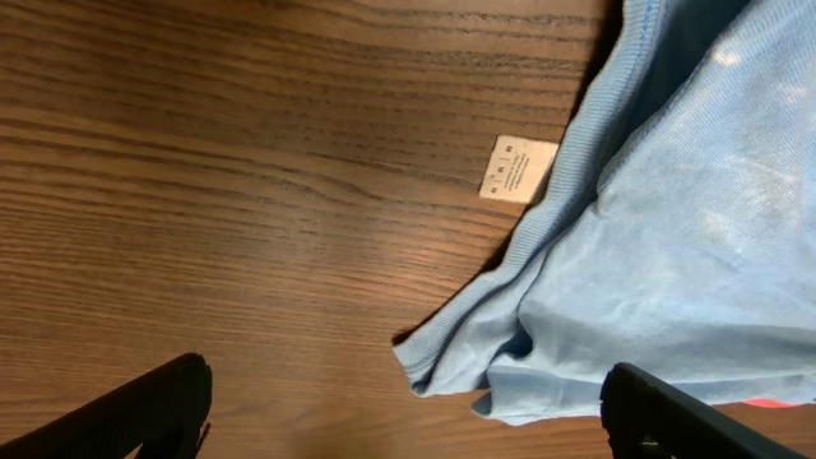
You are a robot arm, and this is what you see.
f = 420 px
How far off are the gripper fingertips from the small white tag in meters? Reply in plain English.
About 0.096 meters from the small white tag.
